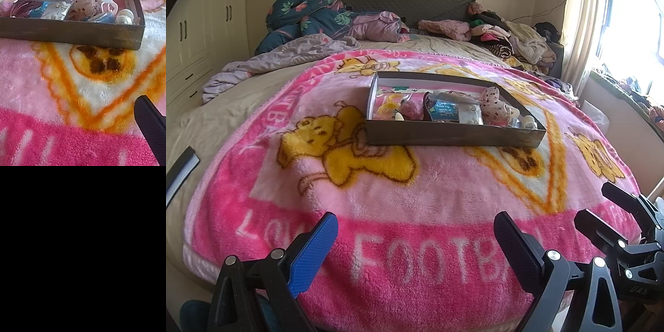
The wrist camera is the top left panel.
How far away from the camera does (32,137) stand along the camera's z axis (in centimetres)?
18.8

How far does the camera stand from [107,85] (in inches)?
9.36

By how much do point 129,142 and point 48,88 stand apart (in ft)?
0.365

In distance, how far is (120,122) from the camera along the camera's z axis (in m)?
0.201

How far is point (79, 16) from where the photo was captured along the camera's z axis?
0.304m

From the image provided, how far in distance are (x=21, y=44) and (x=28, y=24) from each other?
34mm

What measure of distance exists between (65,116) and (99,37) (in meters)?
0.123

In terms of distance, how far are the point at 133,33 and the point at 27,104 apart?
6.56 inches

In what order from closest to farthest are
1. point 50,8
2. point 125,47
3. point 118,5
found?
point 125,47, point 50,8, point 118,5

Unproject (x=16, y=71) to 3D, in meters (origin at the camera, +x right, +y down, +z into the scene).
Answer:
(-0.086, -0.014, 0.243)

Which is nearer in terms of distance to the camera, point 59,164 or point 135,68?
point 59,164

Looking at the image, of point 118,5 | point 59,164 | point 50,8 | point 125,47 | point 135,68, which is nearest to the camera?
point 59,164

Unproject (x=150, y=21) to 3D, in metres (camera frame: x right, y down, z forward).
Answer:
(0.132, -0.112, 0.343)

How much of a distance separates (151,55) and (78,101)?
0.417ft

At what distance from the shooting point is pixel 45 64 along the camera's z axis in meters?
0.253

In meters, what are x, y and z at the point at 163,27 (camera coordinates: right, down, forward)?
(0.148, -0.093, 0.323)

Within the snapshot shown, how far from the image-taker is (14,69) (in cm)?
24.4

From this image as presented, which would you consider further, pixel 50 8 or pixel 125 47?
pixel 50 8

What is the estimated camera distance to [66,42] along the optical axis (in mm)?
281

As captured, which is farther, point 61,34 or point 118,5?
point 118,5

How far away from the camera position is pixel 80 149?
182 millimetres

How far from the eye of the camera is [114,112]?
8.28 inches

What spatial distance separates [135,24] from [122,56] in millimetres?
73
